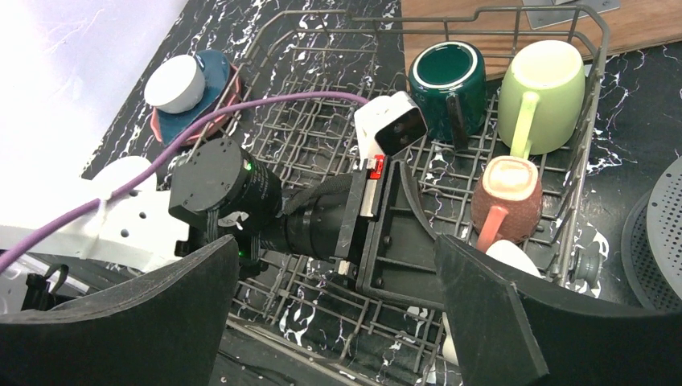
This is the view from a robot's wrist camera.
Side offset from my fingertips to the salmon-pink mug located at (x=507, y=198)? (in inches) Use a full sentence.
The arm's lateral step to align the jaws with the salmon-pink mug located at (x=507, y=198) is 5.7 in right.
